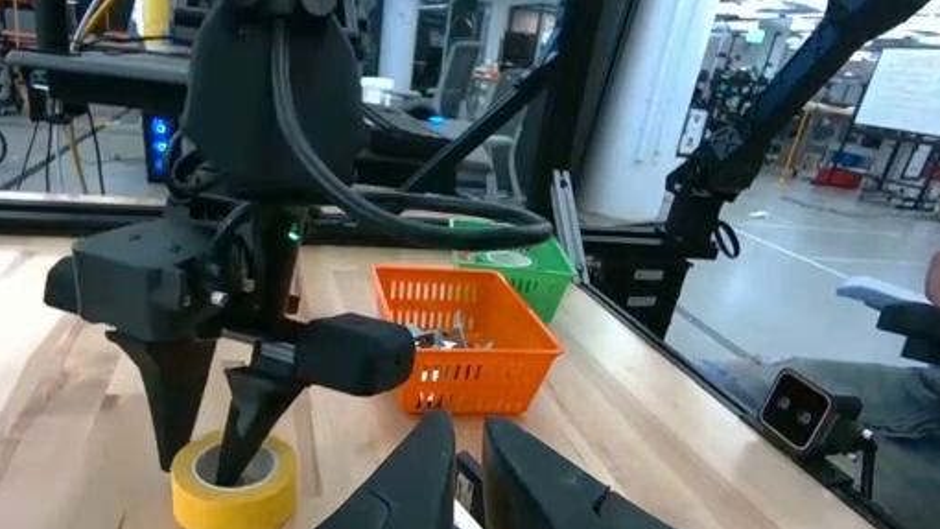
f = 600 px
Q: To place the orange basket @ (x=469, y=378) at the yellow tape roll @ (x=231, y=515), which direction across the image would it travel, left or right?
A: right
B: left
A: B: left
Q: quick one: in the image, would the yellow tape roll @ (x=231, y=515) go down or up to get to the orange basket @ (x=469, y=378)?
A: up
B: down
A: A: up
